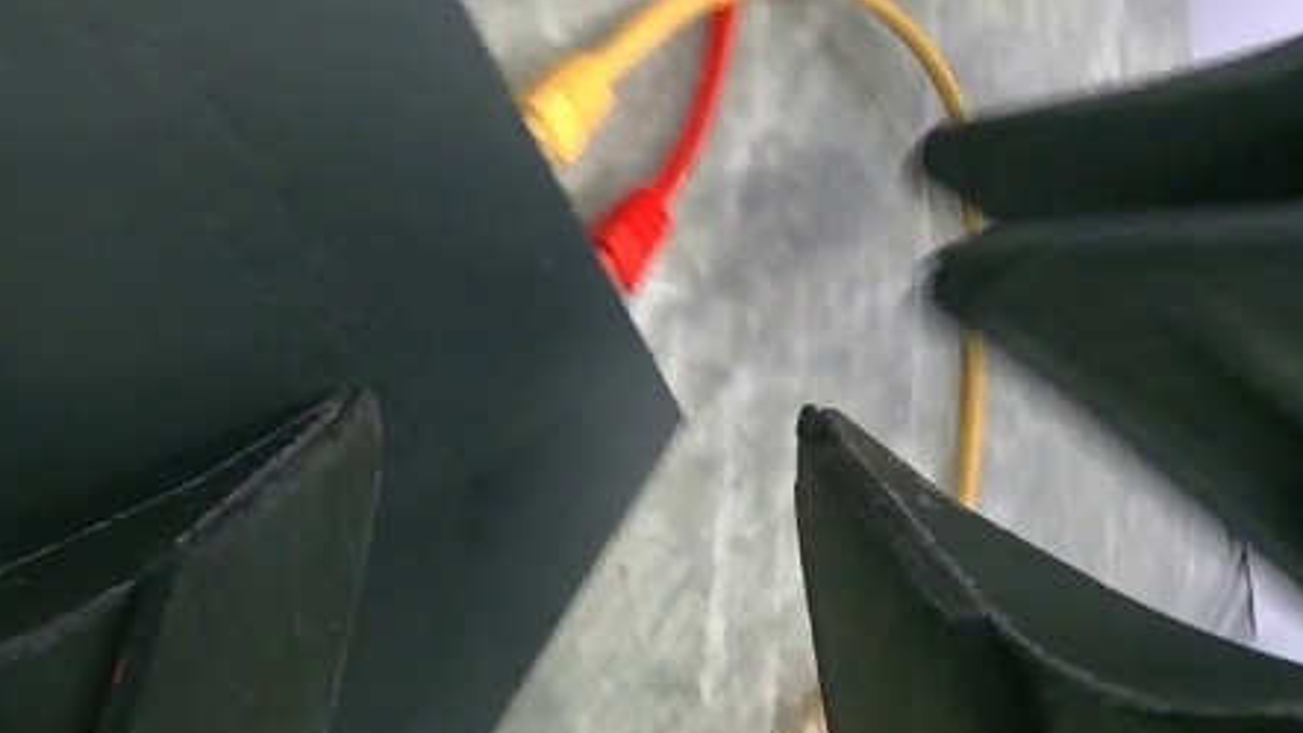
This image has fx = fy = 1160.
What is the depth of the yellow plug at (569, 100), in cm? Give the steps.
Real size ≈ 1.3 cm
Endpoints: (546, 77), (598, 129)
Size in the image = √((598 - 546)² + (129 - 77)²) = 74 px
Depth = focal length × real size / size in the image = 1160 × 1.3 / 74 = 20.4 cm
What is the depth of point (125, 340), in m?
0.13
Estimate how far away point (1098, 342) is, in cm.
17.0
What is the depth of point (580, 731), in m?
0.23
